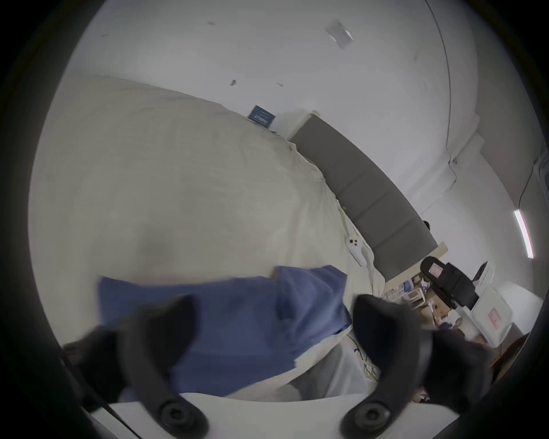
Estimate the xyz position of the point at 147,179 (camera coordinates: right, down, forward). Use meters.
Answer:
(-0.228, -0.074, 0.227)

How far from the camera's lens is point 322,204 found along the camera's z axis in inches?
25.45

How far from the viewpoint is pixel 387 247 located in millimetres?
585

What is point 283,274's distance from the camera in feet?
0.935

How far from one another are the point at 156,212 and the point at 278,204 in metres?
0.310

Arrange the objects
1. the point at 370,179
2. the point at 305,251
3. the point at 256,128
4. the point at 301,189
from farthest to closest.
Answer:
the point at 256,128 → the point at 370,179 → the point at 301,189 → the point at 305,251

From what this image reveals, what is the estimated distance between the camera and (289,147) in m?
0.958

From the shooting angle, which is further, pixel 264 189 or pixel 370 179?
pixel 370 179

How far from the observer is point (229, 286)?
0.721 feet

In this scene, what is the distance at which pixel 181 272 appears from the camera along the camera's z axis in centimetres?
19.2

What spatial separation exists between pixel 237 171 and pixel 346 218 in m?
0.522

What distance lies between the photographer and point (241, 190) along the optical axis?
38.8 centimetres

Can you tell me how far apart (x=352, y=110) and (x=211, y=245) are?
1600 mm

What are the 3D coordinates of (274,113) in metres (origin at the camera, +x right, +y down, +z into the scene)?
(-0.005, -0.776, 1.011)

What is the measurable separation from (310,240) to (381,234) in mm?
404

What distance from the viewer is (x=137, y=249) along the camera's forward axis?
0.163 metres

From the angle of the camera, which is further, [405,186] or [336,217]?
[405,186]

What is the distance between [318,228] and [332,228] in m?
0.107

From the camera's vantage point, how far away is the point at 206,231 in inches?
10.20

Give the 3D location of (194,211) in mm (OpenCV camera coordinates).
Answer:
(-143, -16, 264)

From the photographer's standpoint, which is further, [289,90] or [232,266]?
[289,90]

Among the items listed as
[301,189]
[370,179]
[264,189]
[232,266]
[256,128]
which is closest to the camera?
[232,266]

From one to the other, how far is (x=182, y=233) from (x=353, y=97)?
158.5 centimetres
